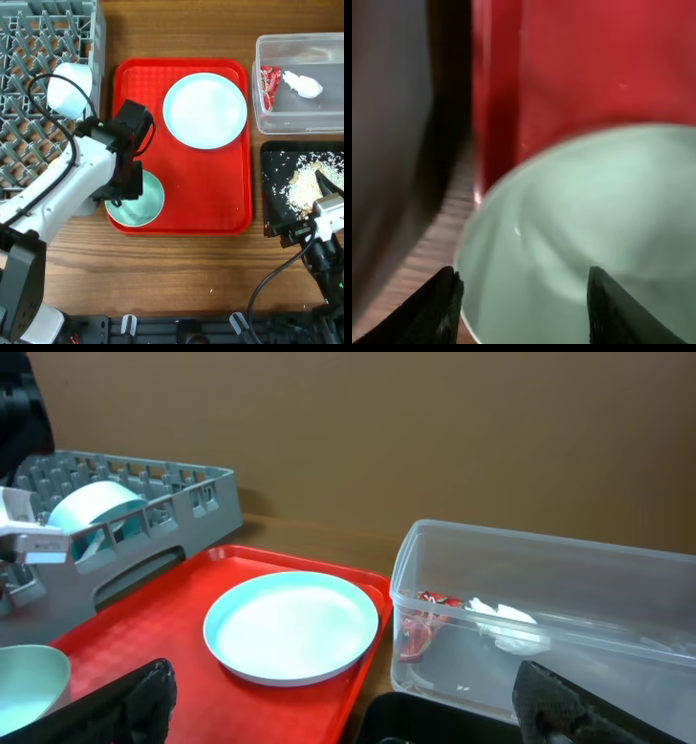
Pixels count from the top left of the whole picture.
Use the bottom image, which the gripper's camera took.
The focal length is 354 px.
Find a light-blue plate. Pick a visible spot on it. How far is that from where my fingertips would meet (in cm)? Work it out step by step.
Where the fingertips would meet: at (344, 676), depth ≈ 9.5 cm
Light-blue plate: at (290, 623), depth ≈ 39.8 cm
Ahead = object depth − fingertip depth = 39.8 − 9.5 = 30.3 cm
Right of the fingertips ≈ -6.0 cm
Down from the fingertips ≈ 5.2 cm
Straight-line distance = √(ahead² + right² + down²) = √(30.3² + (-6.0)² + 5.2²) = 31.3 cm
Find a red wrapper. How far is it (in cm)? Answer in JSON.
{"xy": [419, 623], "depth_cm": 28.2}
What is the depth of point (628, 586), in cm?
37.7
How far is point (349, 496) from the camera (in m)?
0.636
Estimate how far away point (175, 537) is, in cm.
50.7
